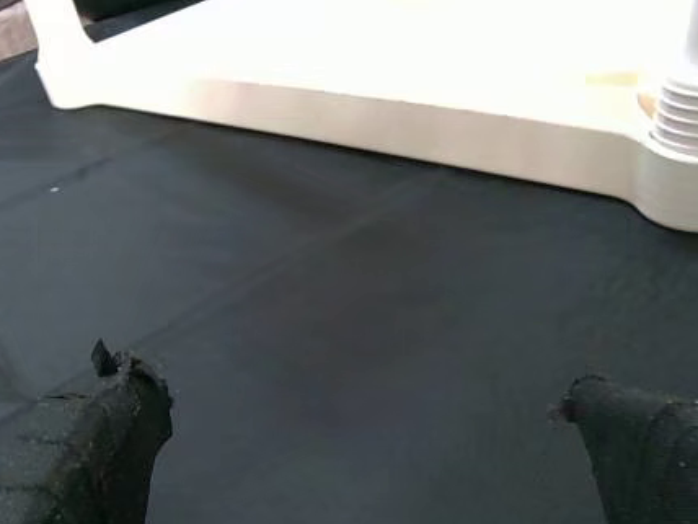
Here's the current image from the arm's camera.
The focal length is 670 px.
> How far is point (331, 312) located from point (491, 123) (meters)?
It's about 0.137 m.
> Estimate how far from the lens point (400, 235) is. Report lengths in meters.
Roughly 0.304 m from the viewpoint.
> Camera distance of point (353, 284) (meters)?
0.276 m, roughly.
> Which one is closer up, point (496, 126) or point (648, 511)?
Point (648, 511), it seems.
